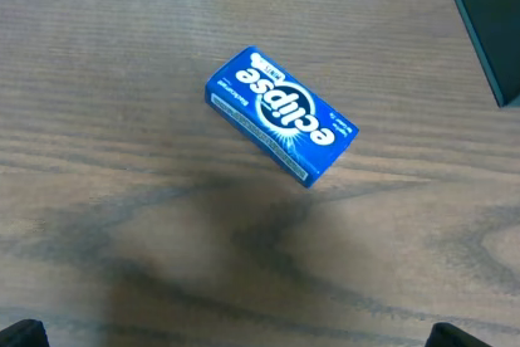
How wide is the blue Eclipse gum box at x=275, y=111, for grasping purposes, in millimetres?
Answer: 39 millimetres
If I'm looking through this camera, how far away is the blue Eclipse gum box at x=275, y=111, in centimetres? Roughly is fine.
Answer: 21 centimetres
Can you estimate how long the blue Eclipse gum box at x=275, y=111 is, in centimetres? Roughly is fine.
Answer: 8 centimetres
